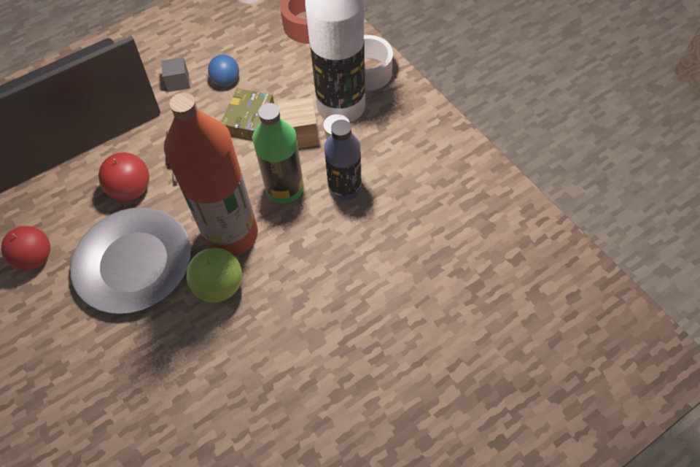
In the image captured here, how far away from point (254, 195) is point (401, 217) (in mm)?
247

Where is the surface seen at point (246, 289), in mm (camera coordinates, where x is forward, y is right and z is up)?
(997, -160, -86)

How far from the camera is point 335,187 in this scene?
1046 millimetres

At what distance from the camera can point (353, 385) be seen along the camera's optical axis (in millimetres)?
917

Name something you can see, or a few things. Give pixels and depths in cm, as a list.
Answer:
- cube (300, 120): 108.6 cm
- box (245, 112): 113.7 cm

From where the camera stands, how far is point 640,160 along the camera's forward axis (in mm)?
1998

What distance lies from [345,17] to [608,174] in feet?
4.263

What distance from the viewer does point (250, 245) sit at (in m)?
1.030

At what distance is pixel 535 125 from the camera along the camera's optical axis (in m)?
2.077

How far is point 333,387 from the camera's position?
0.916 metres

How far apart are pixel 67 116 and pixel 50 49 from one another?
1.499 meters

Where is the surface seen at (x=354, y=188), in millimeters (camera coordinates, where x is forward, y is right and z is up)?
(1051, 6, 73)

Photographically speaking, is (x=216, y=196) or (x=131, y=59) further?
(x=131, y=59)

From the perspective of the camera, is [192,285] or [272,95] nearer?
[192,285]

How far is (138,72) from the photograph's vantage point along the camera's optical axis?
1.044 metres

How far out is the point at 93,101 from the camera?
1040 mm

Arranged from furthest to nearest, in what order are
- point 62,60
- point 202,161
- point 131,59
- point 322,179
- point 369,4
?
point 369,4, point 62,60, point 322,179, point 131,59, point 202,161

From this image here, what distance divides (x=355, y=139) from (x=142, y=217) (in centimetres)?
37.1
